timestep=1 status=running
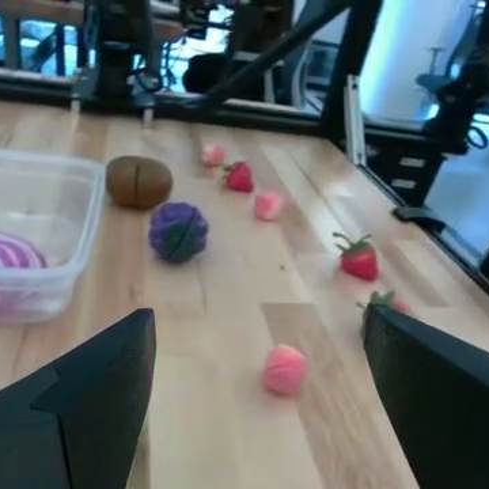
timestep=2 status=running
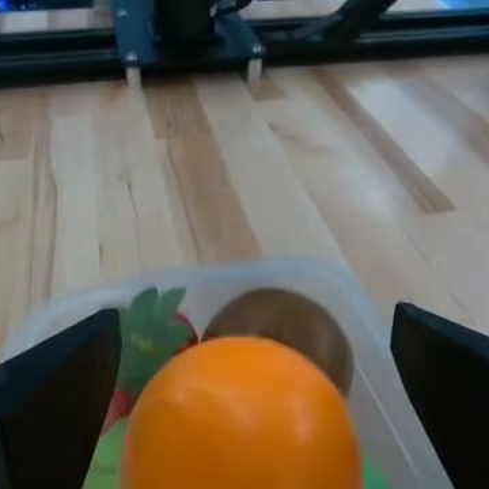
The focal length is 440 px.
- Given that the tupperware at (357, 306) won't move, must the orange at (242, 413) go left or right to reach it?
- Right.
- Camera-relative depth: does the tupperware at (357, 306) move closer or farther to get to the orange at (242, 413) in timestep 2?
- Closer.
